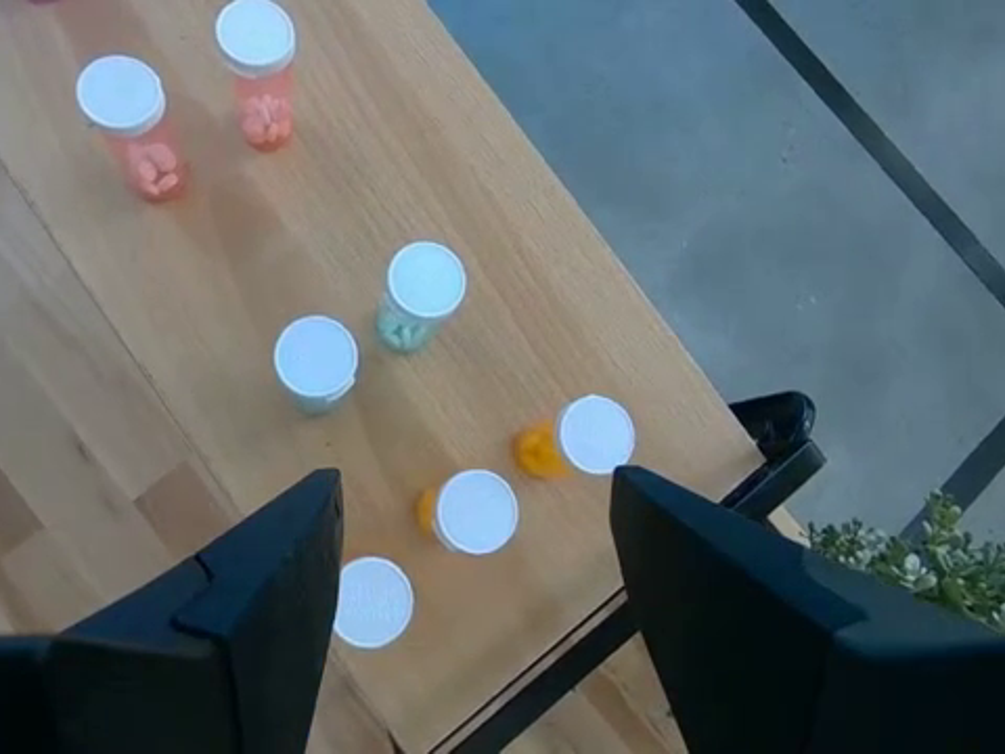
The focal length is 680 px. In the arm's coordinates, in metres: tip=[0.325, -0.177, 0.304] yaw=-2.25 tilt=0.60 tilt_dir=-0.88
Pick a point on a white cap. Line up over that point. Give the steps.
White cap: pixel (375, 600)
Where the gripper would land: (394, 518)
Error right in the picture ≈ -0.011 m
Error up in the picture ≈ -0.026 m
Picture right, in the arm's axes = (cos(yaw), sin(yaw)) = (cos(-2.25), sin(-2.25)) = (-0.628, -0.778)
Picture up, in the arm's axes = (-sin(yaw), cos(yaw)) = (0.778, -0.628)
Move = error right * picture right + error up * picture up = -0.011 * (-0.628, -0.778) + (-0.026) * (0.778, -0.628) = (-0.013, 0.025) m
Target = tip + move = (0.325, -0.177) + (-0.013, 0.025) = (0.312, -0.152) m
Distance to move = sqrt((-0.013)^2 + 0.025^2) = 0.028 m
Lined up before moving (within 0.02 m)? 0.028 >= 0.02, so no
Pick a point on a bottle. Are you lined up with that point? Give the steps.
Bottle: pixel (120, 91)
Where the gripper would land: (394, 518)
Error right in the picture ≈ -0.098 m
Error up in the picture ≈ 0.133 m
Picture right, in the arm's axes = (cos(yaw), sin(yaw)) = (cos(-2.25), sin(-2.25)) = (-0.628, -0.778)
Picture up, in the arm's axes = (-sin(yaw), cos(yaw)) = (0.778, -0.628)
Move = error right * picture right + error up * picture up = -0.098 * (-0.628, -0.778) + 0.133 * (0.778, -0.628) = (0.165, -0.007) m
Target = tip + move = (0.325, -0.177) + (0.165, -0.007) = (0.490, -0.184) m
Distance to move = sqrt(0.165^2 + (-0.007)^2) = 0.165 m
Lined up (within 0.02 m)? 0.165 >= 0.02, so no
